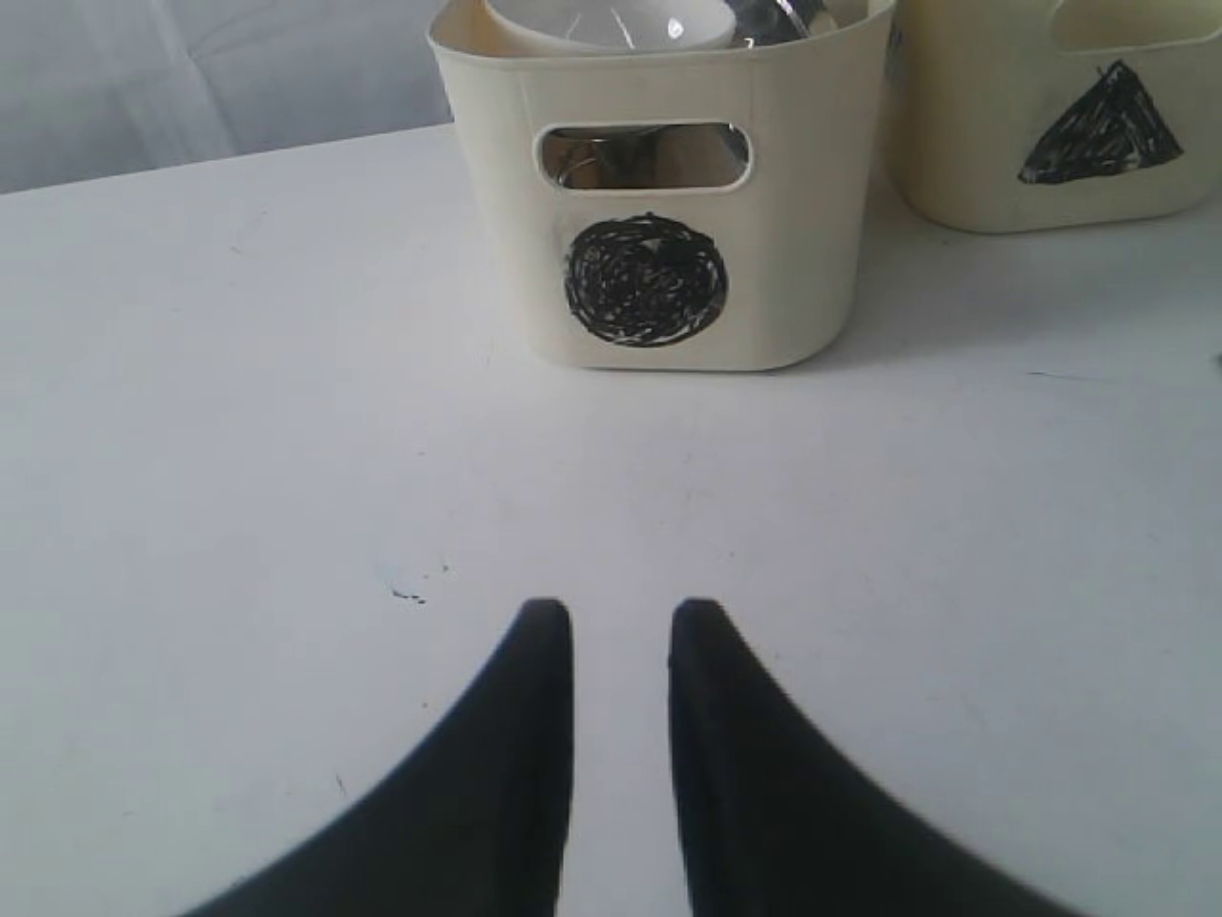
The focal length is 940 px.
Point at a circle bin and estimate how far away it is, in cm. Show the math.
Pixel: (783, 228)
Edges: (474, 186), (865, 186)
Size in the image = 865 - 474 = 391 px
Actual size ~ 15.9 cm
Depth = focal length * actual size / size in the image = 940 * 15.9 / 391 = 38.2 cm
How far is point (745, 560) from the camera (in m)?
0.349
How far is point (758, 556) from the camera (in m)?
0.350
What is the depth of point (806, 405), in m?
0.417
